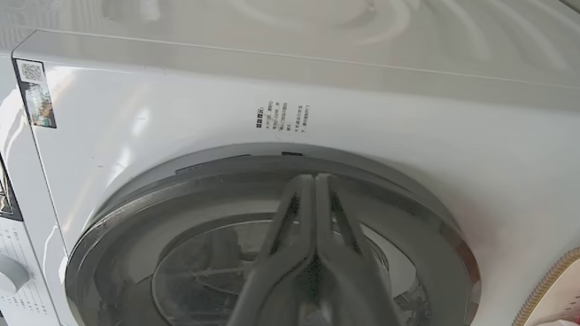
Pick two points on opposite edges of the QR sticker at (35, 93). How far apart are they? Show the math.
Physical size ≈ 6.2 cm
Edge pixels: (28, 59), (42, 126)
Size in pixels = √((42 - 28)² + (126 - 59)²) = 68 px
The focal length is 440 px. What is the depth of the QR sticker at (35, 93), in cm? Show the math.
Depth = focal length · physical size / size in pixels = 440 · 6.2 / 68 = 40.1 cm
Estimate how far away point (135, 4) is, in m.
0.481
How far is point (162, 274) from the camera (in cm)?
51.1
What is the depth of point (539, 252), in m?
0.509
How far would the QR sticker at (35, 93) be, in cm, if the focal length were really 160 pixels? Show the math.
Depth = focal length · physical size / size in pixels = 160 · 6.2 / 68 = 14.6 cm
